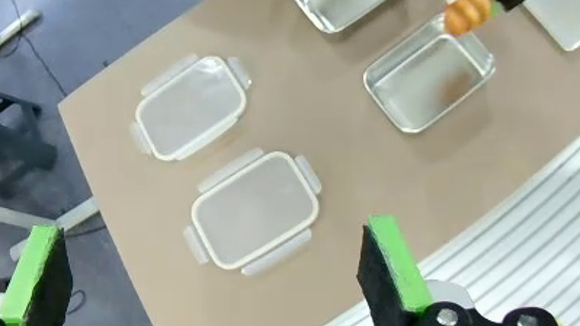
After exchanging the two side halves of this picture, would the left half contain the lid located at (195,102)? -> no
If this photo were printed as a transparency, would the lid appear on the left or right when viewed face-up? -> left
